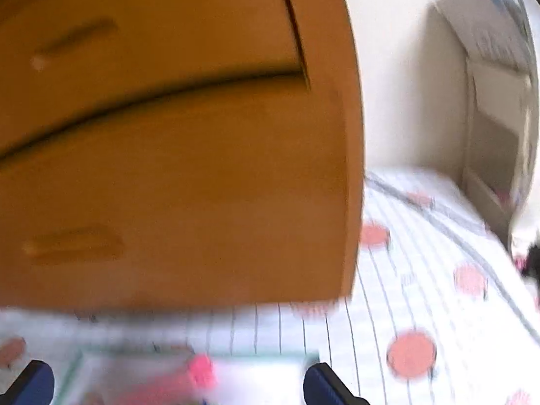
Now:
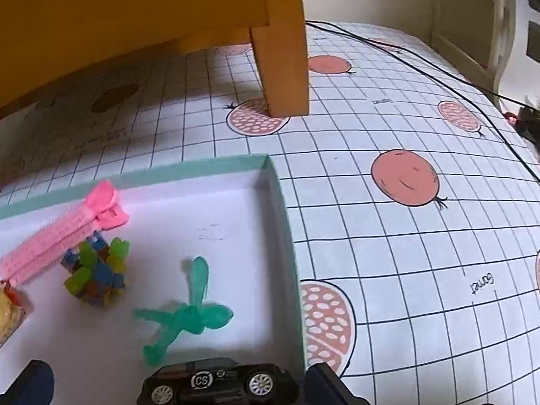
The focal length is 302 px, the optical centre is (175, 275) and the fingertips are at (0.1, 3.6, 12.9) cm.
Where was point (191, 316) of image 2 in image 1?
out of view
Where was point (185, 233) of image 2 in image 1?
[256, 399]
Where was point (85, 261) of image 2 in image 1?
out of view
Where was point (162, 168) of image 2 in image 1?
[242, 352]
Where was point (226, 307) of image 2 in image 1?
out of view
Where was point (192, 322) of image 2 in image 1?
out of view
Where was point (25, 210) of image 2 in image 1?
[130, 355]
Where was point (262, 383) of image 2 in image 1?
out of view
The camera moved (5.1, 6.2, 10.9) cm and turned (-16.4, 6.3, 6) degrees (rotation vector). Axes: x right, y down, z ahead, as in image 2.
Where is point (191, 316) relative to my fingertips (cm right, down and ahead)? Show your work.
Same point in image 1: out of view, so can't triangulate
Estimated depth ≈ 17.1 cm
Right of the camera = (x - centre x) * depth / focal length = (191 - 175) * 17.1 / 302 = 0.9 cm
Down from the camera = (y - centre y) * depth / focal length = (316 - 275) * 17.1 / 302 = 2.3 cm
From the fingertips = (right, down, depth) - fingertips = (0.9, 2.3, 17.1) - (0.1, 3.6, 12.9) = (0.8, -1.3, 4.2) cm
Between the fingers? no
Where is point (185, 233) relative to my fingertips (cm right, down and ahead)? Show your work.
Same point in image 1: (256, 399)
Lens distortion: too large to triangulate
Estimated depth ≈ 20.9 cm
Right of the camera = (x - centre x) * depth / focal length = (185 - 175) * 20.9 / 302 = 0.7 cm
Down from the camera = (y - centre y) * depth / focal length = (233 - 275) * 20.9 / 302 = -2.9 cm
From the fingertips = (right, down, depth) - fingertips = (0.7, -2.9, 20.9) - (0.1, 3.6, 12.9) = (0.6, -6.5, 8.0) cm
Between the fingers? no
